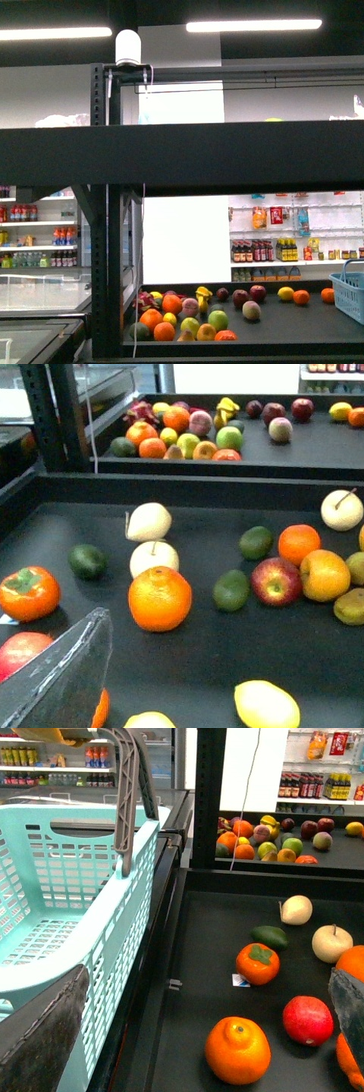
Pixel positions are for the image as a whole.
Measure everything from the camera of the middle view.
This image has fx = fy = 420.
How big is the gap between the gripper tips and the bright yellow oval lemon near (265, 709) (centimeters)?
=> around 43.6cm
